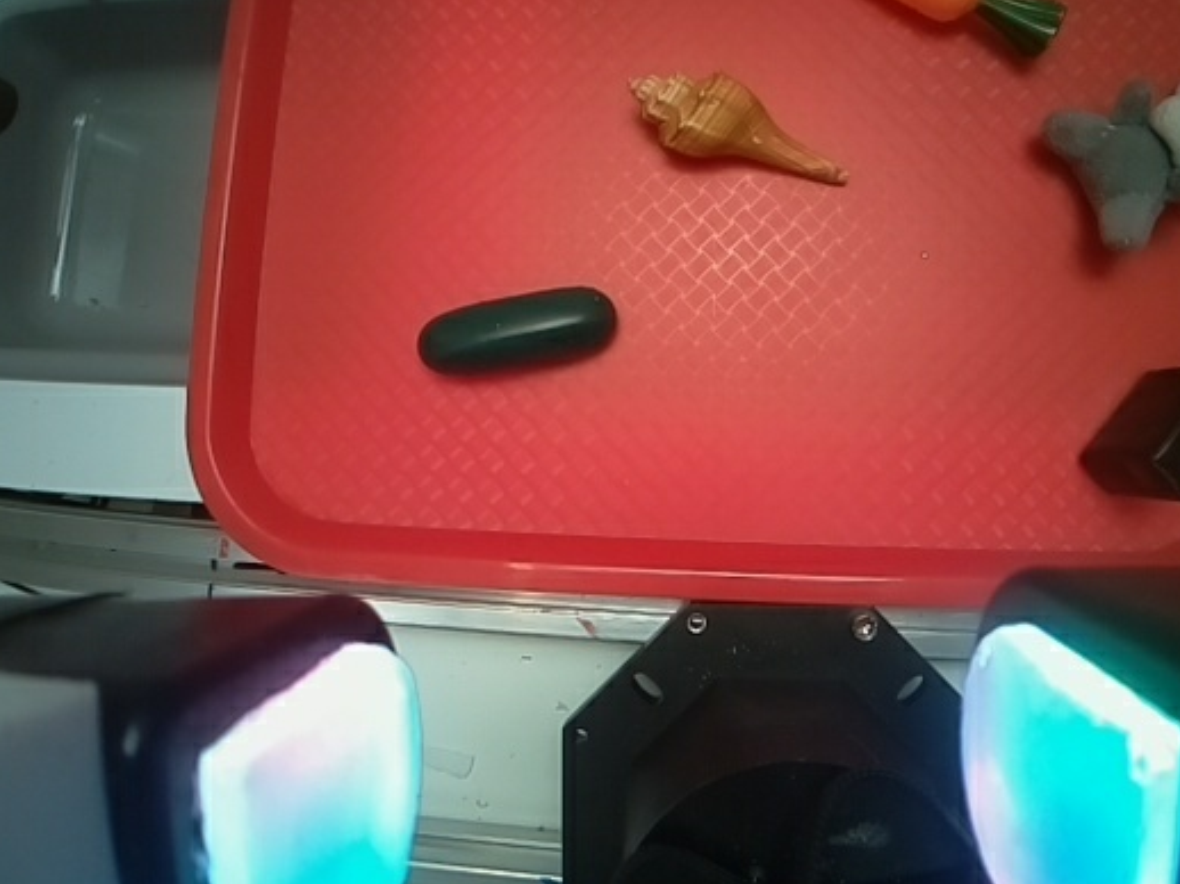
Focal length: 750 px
(1) Find a seashell. Give the pixel, then the depth in mm. Answer 'None' if you can't see it.
Solution: x=727, y=124, 269 millimetres
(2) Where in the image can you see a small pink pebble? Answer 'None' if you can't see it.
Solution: None
